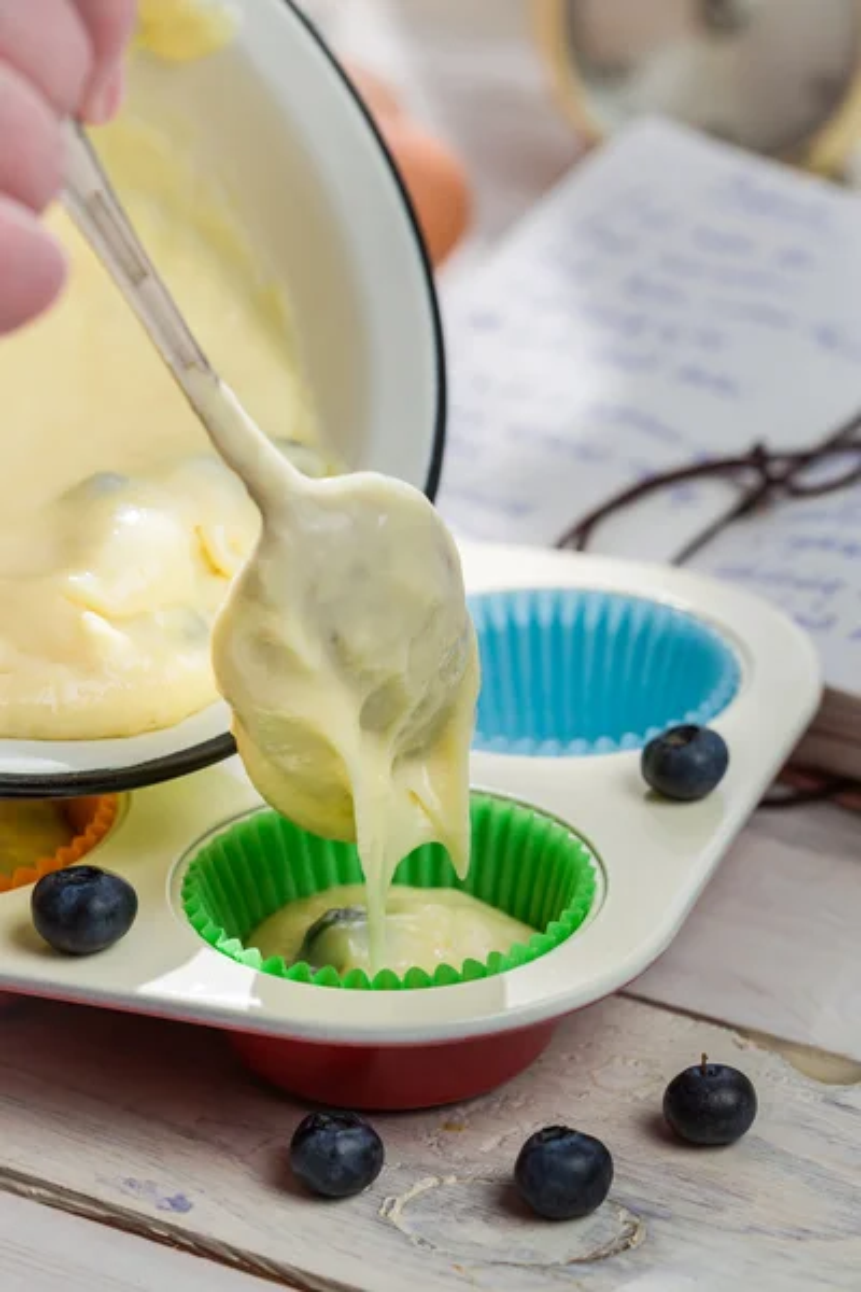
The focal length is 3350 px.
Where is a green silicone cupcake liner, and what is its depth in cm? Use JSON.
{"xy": [315, 864], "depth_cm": 60.1}
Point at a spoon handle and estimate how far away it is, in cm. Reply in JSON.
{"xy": [166, 324], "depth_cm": 52.4}
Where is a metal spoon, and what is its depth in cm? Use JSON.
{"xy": [323, 584], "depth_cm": 52.9}
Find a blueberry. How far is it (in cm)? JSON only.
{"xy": [82, 909], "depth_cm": 53.8}
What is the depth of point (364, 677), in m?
0.54
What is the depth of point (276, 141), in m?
0.63
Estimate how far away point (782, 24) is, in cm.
88.5
